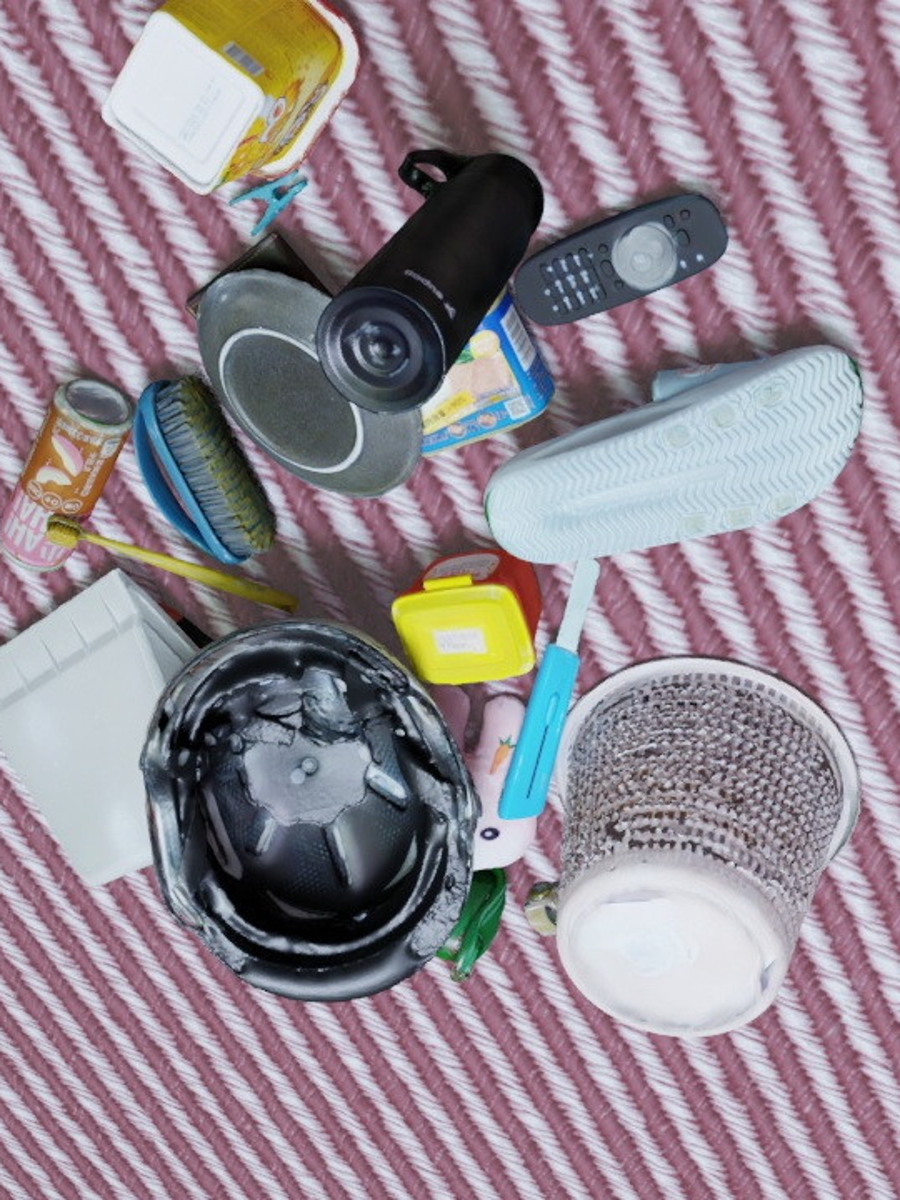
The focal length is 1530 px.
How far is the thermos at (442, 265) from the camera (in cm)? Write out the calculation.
Opposite edges: (494, 153), (360, 407)
Real span across the line of sight ~ 15.9 cm
Apparent span = sqrt((494 - 360)**2 + (407 - 153)**2) = 287 px
Depth = focal length * real span / apparent span = 1530 * 15.9 / 287 = 84.8 cm
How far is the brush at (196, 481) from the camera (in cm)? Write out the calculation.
Opposite edges: (149, 383), (245, 561)
Real span across the line of sight ~ 14.2 cm
Apparent span = sqrt((245 - 149)**2 + (561 - 383)**2) = 202 px
Depth = focal length * real span / apparent span = 1530 * 14.2 / 202 = 107.6 cm
